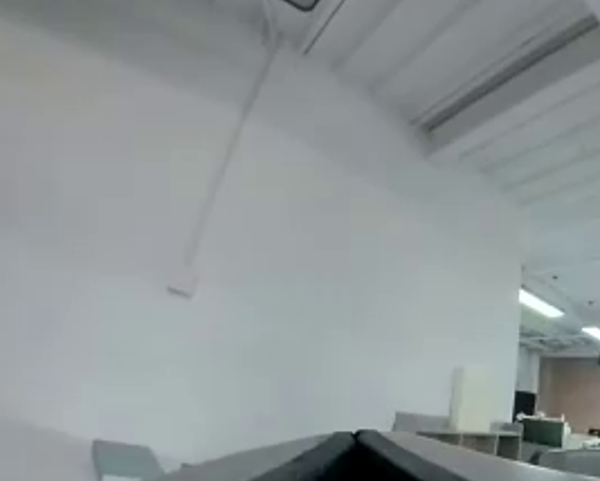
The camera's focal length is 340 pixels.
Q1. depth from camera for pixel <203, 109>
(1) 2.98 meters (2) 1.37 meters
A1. 2

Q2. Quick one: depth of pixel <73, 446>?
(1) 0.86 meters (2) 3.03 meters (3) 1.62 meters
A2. 1

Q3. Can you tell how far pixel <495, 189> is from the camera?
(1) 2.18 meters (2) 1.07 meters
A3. 1

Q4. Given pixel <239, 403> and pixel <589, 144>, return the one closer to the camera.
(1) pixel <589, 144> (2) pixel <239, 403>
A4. 2

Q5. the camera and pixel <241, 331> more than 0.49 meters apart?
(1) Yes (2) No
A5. 1

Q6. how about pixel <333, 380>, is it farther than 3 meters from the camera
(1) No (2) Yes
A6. 1

